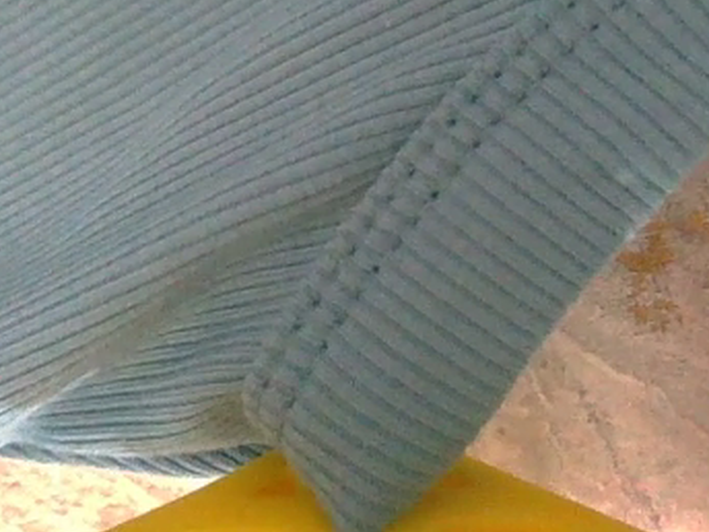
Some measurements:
The camera is separated from pixel [433, 452] by 7.9 centimeters.
The picture puts pixel [147, 324] at a depth of 9.3 centimeters.
The actual distance between pixel [475, 512] and pixel [147, 324] is close to 4.1 centimeters.
Seen from the camera, pixel [374, 180] lies at a depth of 8.1 centimeters.
Pixel [316, 50] has a depth from the camera of 8.2 centimeters.
The distance from the camera to pixel [475, 512] is 7.6 centimeters.
The range from the camera to pixel [314, 19] is 8.2 centimeters.
